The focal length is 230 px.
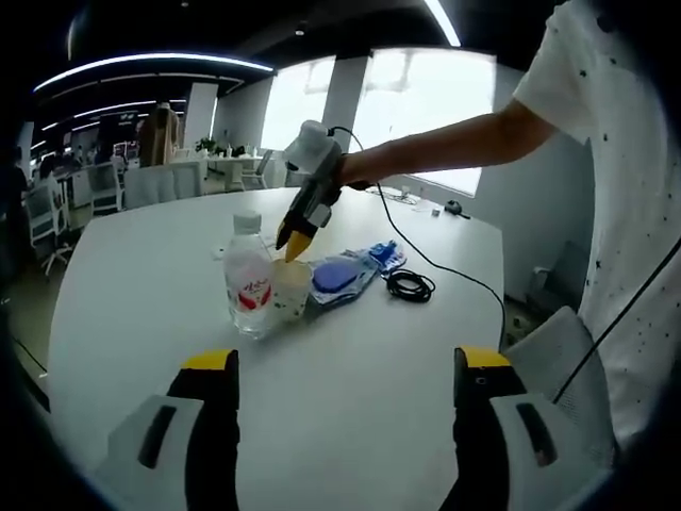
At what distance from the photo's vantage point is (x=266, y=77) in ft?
11.75

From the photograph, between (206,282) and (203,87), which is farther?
(203,87)

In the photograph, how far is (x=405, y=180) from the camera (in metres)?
2.52

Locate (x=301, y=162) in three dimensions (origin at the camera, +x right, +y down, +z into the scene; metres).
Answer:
(-0.063, -0.127, 0.290)

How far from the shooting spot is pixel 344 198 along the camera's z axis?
49.07 inches

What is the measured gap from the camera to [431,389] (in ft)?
0.84

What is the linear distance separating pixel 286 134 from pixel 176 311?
4062 mm

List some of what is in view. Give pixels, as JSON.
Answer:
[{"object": "white table", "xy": [129, 287]}]

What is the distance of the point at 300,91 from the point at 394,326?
4200 millimetres

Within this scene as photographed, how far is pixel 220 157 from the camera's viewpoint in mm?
2775

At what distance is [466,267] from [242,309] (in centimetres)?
68.0

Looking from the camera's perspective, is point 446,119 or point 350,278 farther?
point 446,119

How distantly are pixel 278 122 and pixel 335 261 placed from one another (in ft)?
13.80

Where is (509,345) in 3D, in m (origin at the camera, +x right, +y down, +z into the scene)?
(1.366, 0.774, 1.394)

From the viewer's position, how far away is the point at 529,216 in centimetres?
173.3

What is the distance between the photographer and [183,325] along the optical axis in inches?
10.32

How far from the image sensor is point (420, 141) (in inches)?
10.29

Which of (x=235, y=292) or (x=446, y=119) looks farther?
(x=446, y=119)
